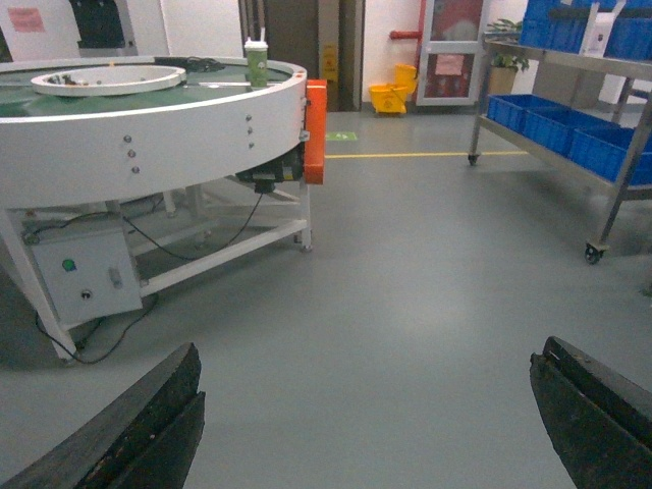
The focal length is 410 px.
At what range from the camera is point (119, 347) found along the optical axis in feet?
5.002

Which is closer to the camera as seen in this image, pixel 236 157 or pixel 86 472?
pixel 86 472

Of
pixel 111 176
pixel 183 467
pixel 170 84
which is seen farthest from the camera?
pixel 170 84

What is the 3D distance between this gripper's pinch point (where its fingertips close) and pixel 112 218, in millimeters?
1465

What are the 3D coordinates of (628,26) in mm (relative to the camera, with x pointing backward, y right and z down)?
(-2005, 1427, -1112)

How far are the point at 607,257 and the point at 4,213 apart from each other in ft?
8.211

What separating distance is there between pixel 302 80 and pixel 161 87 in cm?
58.1

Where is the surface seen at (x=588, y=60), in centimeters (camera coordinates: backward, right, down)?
(-199.9, 123.3, -94.8)

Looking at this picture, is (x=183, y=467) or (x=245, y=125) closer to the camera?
(x=183, y=467)

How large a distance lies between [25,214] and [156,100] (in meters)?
0.583

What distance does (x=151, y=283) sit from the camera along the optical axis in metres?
1.573

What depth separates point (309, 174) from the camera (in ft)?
5.723

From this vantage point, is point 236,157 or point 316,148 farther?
point 316,148

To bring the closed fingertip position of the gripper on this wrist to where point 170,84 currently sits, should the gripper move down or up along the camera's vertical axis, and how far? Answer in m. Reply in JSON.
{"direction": "up", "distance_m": 0.741}

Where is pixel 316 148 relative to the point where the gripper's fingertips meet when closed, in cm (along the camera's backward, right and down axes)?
(-163.7, -9.0, -47.0)

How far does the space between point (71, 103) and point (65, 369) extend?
932 millimetres

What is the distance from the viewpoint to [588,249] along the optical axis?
2034 mm

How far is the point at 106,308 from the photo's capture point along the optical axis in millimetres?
1405

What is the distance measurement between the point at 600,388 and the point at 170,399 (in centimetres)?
8.5

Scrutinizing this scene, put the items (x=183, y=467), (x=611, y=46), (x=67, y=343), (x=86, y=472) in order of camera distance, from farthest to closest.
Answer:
(x=611, y=46), (x=67, y=343), (x=183, y=467), (x=86, y=472)

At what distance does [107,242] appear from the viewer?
1.307m

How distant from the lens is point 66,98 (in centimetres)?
150.3

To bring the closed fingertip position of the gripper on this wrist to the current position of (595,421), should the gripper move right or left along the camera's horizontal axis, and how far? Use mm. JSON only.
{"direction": "right", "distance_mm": 42}

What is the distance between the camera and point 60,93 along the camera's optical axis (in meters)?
1.526

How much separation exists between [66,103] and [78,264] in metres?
0.588

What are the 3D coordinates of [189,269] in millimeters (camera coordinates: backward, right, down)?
(-1674, -591, 62)

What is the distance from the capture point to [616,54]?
6.872 feet
